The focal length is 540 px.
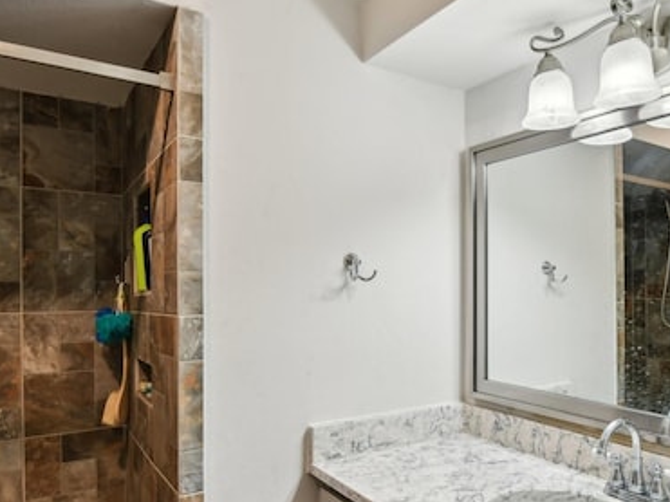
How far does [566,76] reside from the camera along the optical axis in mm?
1414

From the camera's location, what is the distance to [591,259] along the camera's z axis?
5.07ft

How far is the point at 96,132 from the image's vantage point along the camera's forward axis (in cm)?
241

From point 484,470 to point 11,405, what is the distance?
68.7 inches

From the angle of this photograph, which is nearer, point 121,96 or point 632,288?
point 632,288

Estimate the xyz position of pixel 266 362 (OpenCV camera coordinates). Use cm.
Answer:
(-18, 32, 155)

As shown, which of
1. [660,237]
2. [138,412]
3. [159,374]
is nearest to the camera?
[660,237]

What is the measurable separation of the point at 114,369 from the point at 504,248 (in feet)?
5.34

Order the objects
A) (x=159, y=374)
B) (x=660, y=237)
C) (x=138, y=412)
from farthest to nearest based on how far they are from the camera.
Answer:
(x=138, y=412)
(x=159, y=374)
(x=660, y=237)

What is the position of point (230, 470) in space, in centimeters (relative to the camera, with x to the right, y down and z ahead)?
(-27, 59, 148)

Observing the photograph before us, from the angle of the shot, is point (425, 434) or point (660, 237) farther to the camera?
point (425, 434)

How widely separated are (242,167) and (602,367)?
3.85 ft

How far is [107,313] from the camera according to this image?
2.19 m

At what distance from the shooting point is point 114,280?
237 cm

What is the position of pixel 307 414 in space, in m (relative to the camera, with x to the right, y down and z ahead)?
(-0.07, 0.49, 1.60)

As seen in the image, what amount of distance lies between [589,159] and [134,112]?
158cm

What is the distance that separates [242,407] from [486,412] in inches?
32.0

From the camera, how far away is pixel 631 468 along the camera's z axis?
120 centimetres

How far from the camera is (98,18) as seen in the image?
160 centimetres

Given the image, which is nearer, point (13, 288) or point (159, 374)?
point (159, 374)

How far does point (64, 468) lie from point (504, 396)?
1708mm

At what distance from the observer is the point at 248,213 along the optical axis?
155 centimetres

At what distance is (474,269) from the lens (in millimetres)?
1861
